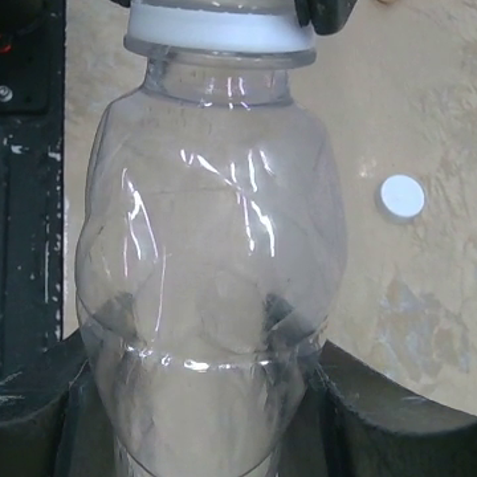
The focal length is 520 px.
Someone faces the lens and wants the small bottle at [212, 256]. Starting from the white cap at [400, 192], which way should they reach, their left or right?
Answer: Right.
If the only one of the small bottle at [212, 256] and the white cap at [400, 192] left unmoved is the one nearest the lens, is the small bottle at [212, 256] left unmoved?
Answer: Yes.
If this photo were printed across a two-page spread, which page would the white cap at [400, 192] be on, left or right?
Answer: Right.
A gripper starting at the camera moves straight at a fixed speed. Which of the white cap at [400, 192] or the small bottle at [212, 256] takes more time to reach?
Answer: The white cap.
